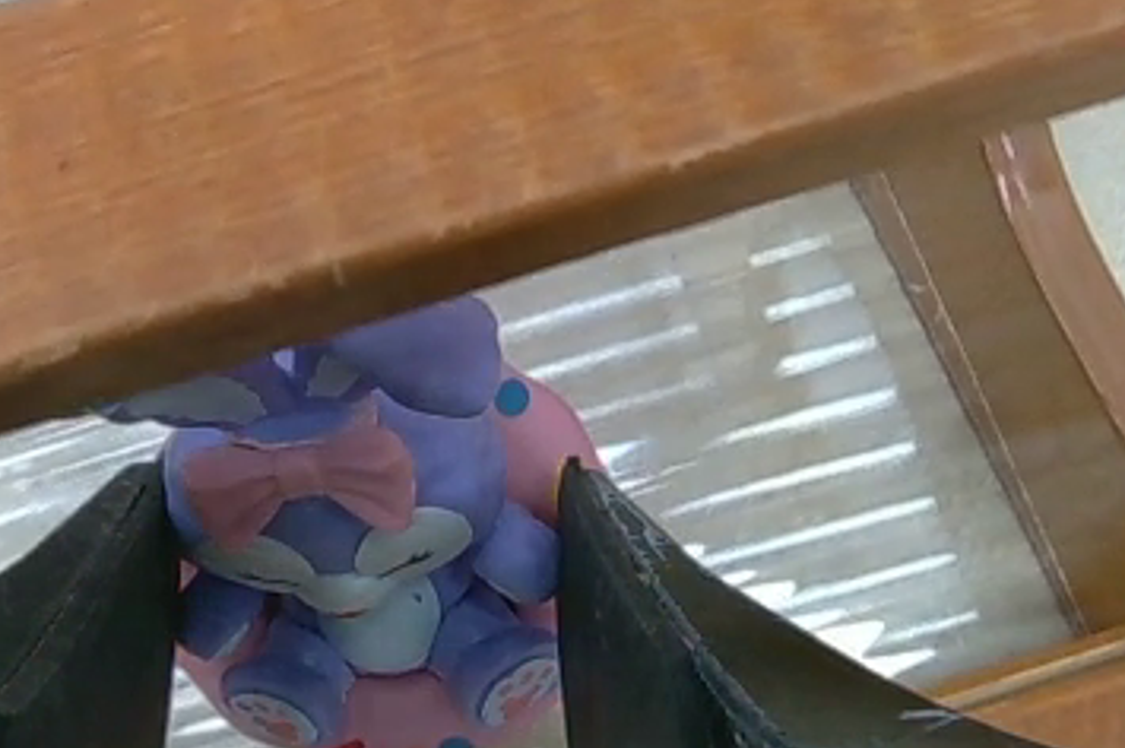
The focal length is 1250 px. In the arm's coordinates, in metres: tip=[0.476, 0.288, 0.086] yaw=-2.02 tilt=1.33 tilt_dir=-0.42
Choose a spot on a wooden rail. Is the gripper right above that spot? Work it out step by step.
Wooden rail: at (388, 106)
Spot straight below the gripper: (368, 495)
Gap right in the image ≈ 0.013 m
Gap up in the image ≈ -0.010 m, after correcting for the viewing angle (in raw pixels, the point is above the landing spot)
Image right, in the arm's axes = (cos(yaw), sin(yaw)) = (cos(-2.02), sin(-2.02)) = (-0.434, -0.901)
Image up, in the arm's axes = (-sin(yaw), cos(yaw)) = (0.901, -0.434)
Move = gap right × image right + gap up × image up = 0.013 × (-0.434, -0.901) + (-0.010) × (0.901, -0.434) = (-0.015, -0.007) m
New position = tip + move = (0.476, 0.288) + (-0.015, -0.007) = (0.461, 0.281) m
Length of the move = √((-0.015)² + (-0.007)²) = 0.017 m
Lined up (within 0.02 m)? 0.017 < 0.02, so yes
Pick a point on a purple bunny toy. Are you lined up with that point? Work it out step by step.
Purple bunny toy: at (362, 556)
Spot straight below the gripper: (368, 495)
Gap right in the image ≈ 0.002 m
Gap up in the image ≈ -0.013 m
Image right, in the arm's axes = (cos(yaw), sin(yaw)) = (cos(-2.02), sin(-2.02)) = (-0.434, -0.901)
Image up, in the arm's axes = (-sin(yaw), cos(yaw)) = (0.901, -0.434)
Move = gap right × image right + gap up × image up = 0.002 × (-0.434, -0.901) + (-0.013) × (0.901, -0.434) = (-0.013, 0.004) m
New position = tip + move = (0.476, 0.288) + (-0.013, 0.004) = (0.463, 0.292) m
Length of the move = √((-0.013)² + 0.004²) = 0.014 m
Lined up (within 0.02 m)? 0.014 < 0.02, so yes
